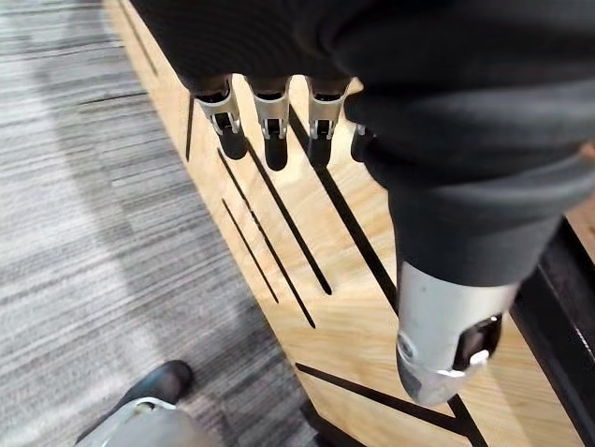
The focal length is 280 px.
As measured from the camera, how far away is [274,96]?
0.460ft

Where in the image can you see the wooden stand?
[374, 309]

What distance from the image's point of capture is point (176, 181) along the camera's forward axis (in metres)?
0.64

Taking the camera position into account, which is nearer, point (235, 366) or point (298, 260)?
point (298, 260)

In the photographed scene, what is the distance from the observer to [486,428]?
7.67 inches

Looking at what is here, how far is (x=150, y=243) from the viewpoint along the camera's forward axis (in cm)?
57.9

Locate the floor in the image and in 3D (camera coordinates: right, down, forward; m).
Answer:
[92,232], at (-0.388, 0.018, 0.550)

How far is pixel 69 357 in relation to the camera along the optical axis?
0.48m

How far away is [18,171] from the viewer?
54.1 cm

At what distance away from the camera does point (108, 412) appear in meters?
0.47

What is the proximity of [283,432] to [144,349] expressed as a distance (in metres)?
0.32

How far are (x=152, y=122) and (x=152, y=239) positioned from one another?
0.28 m

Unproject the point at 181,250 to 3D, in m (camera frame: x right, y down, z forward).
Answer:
(-0.239, 0.057, 0.594)

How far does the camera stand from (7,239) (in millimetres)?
501

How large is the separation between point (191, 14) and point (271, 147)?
114mm

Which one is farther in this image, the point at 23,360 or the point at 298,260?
the point at 23,360

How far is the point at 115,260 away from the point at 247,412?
0.39 m

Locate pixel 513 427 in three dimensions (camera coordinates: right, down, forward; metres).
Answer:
(0.140, 0.132, 0.174)

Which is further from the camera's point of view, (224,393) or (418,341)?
(224,393)
